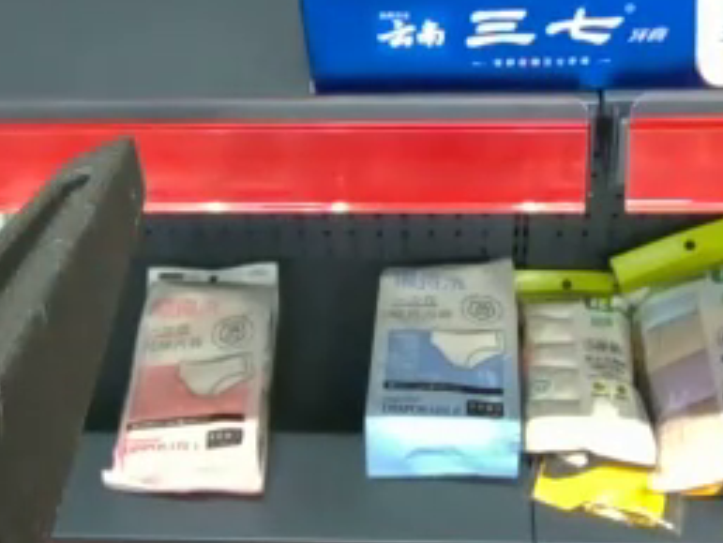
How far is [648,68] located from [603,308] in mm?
456

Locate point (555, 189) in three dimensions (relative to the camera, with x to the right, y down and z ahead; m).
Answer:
(0.080, -0.034, 0.380)

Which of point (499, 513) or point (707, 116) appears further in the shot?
point (499, 513)

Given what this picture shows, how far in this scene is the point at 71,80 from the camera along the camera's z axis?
0.407 m

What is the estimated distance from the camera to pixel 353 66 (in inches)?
14.85

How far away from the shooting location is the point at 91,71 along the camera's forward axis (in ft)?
1.352

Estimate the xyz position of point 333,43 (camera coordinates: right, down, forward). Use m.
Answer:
(-0.012, -0.092, 0.370)

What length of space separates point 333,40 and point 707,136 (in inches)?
6.16

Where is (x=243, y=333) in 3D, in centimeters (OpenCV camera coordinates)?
(-10.0, 5.2, 79.9)

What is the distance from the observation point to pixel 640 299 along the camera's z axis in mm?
795

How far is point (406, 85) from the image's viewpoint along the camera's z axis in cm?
38.2

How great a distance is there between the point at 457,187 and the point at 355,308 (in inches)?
18.37

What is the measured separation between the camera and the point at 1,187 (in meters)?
0.408

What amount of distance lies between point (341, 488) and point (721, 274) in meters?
0.358

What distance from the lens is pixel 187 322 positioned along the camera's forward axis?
31.94 inches

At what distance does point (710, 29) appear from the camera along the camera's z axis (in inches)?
13.92

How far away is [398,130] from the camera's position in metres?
0.376

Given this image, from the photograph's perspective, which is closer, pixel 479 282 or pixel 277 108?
pixel 277 108

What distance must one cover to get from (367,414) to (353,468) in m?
0.051

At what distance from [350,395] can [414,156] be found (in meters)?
0.444
